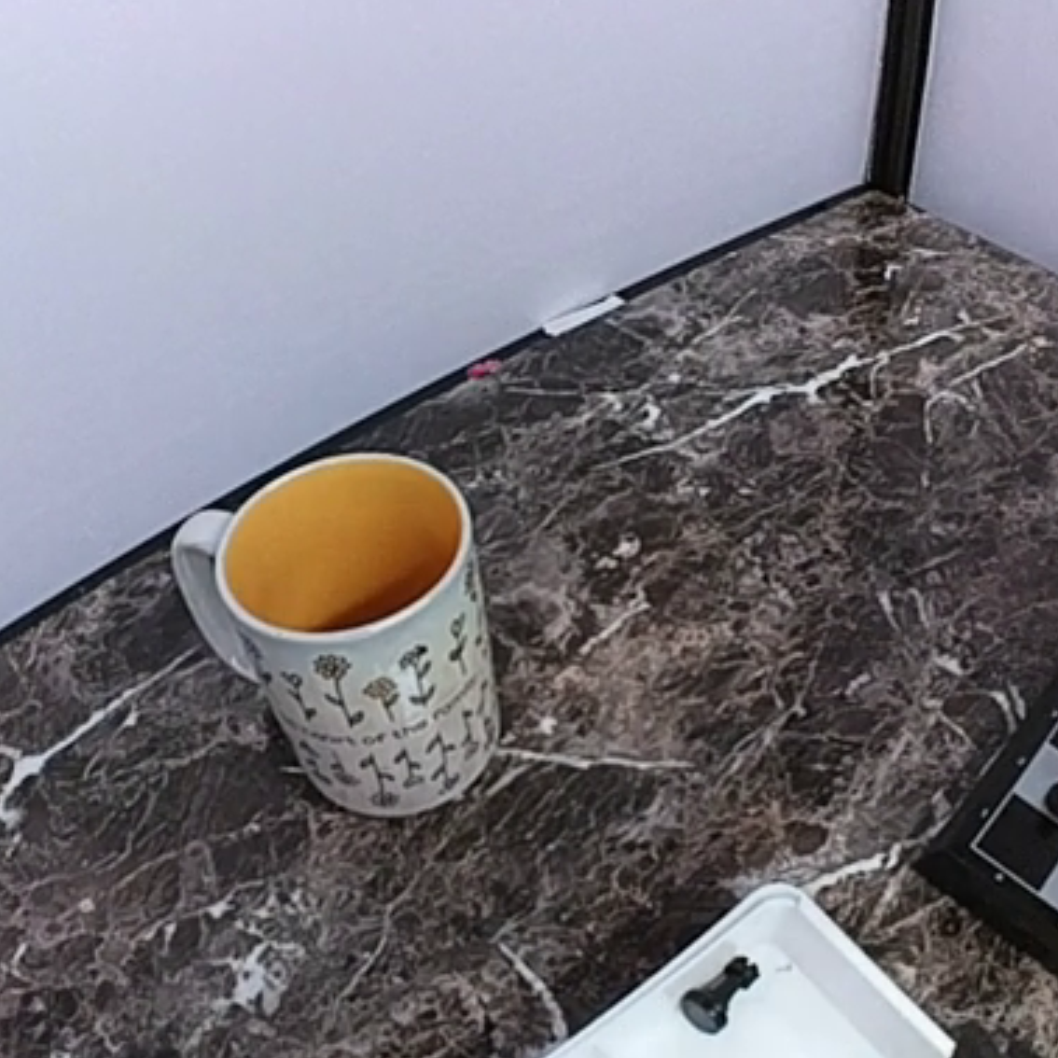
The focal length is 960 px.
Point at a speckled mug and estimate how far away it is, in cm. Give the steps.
Location: (334, 591)
Opposite edges: (291, 473), (438, 805)
Size in the image = √((438 - 291)² + (805 - 473)²) = 363 px
Real size ≈ 13.9 cm
Distance = focal length × real size / size in the image = 960 × 13.9 / 363 = 36.8 cm
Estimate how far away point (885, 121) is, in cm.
74.3
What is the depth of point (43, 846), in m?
0.373
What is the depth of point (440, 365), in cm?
60.2
